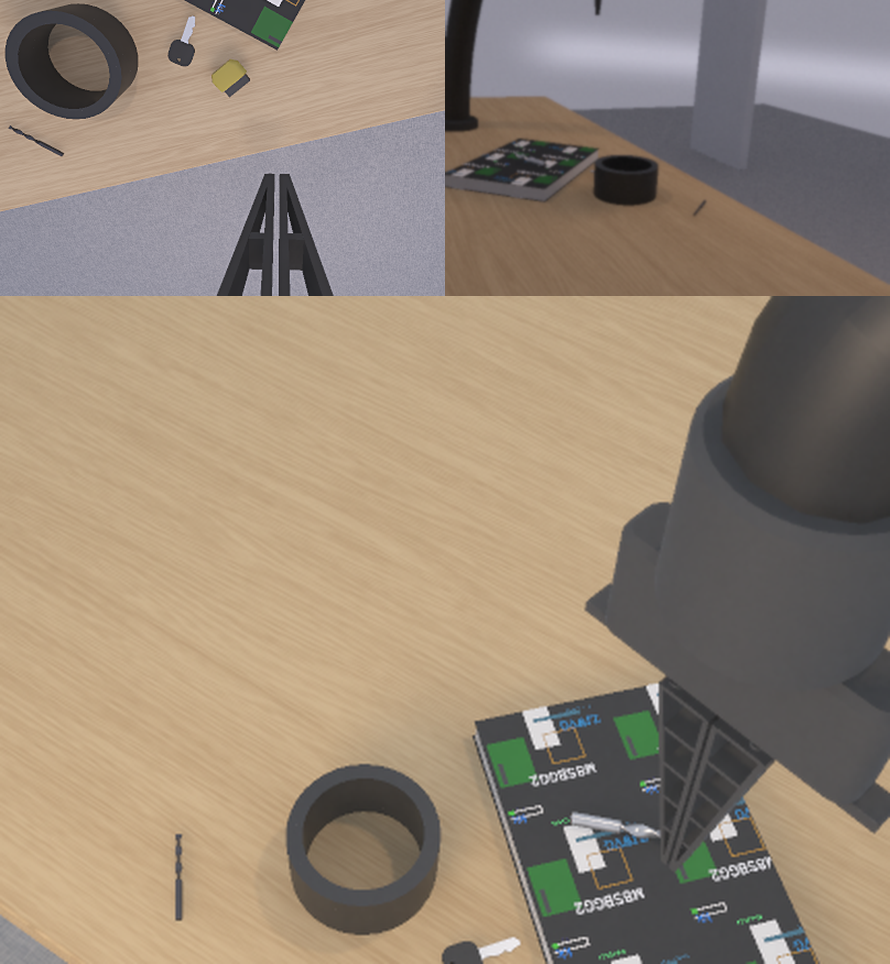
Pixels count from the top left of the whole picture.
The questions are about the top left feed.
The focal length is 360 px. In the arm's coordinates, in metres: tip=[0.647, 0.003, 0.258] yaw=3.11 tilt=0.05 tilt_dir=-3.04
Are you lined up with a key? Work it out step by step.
Key: at (183, 46)
Going straight down, the gripper lands at: (265, 34)
Gap right in the picture ≈ -0.081 m
Gap up in the picture ≈ -0.017 m
Picture right, in the arm's axes = (cos(yaw), sin(yaw)) = (cos(3.11), sin(3.11)) = (-1.000, 0.032)
Picture up, in the arm's axes = (-sin(yaw), cos(yaw)) = (-0.032, -1.000)
Move = gap right · picture right + gap up · picture up = -0.081 · (-1.000, 0.032) + (-0.017) · (-0.032, -1.000) = (0.082, 0.014) m
Goal = tip + move = (0.647, 0.003) + (0.082, 0.014) = (0.729, 0.017) m
Length of the move = √(0.082² + 0.014²) = 0.083 m
Lined up (within 0.02 m)? 0.083 ≥ 0.02, so no
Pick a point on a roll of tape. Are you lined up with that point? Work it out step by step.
Roll of tape: at (45, 76)
Going straight down, the gripper lands at: (265, 34)
Gap right in the picture ≈ -0.209 m
Gap up in the picture ≈ -0.041 m
Picture right, in the arm's axes = (cos(yaw), sin(yaw)) = (cos(3.11), sin(3.11)) = (-1.000, 0.032)
Picture up, in the arm's axes = (-sin(yaw), cos(yaw)) = (-0.032, -1.000)
Move = gap right · picture right + gap up · picture up = -0.209 · (-1.000, 0.032) + (-0.041) · (-0.032, -1.000) = (0.210, 0.034) m
Goal = tip + move = (0.647, 0.003) + (0.210, 0.034) = (0.857, 0.037) m
Length of the move = √(0.210² + 0.034²) = 0.213 m
Lined up (within 0.02 m)? 0.213 ≥ 0.02, so no
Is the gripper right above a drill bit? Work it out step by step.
Drill bit: at (37, 142)
Going straight down, the gripper lands at: (265, 34)
Gap right in the picture ≈ -0.245 m
Gap up in the picture ≈ -0.121 m
Picture right, in the arm's axes = (cos(yaw), sin(yaw)) = (cos(3.11), sin(3.11)) = (-1.000, 0.032)
Picture up, in the arm's axes = (-sin(yaw), cos(yaw)) = (-0.032, -1.000)
Move = gap right · picture right + gap up · picture up = -0.245 · (-1.000, 0.032) + (-0.121) · (-0.032, -1.000) = (0.249, 0.113) m
Goal = tip + move = (0.647, 0.003) + (0.249, 0.113) = (0.896, 0.116) m
Length of the move = √(0.249² + 0.113²) = 0.273 m
Lined up (within 0.02 m)? 0.273 ≥ 0.02, so no
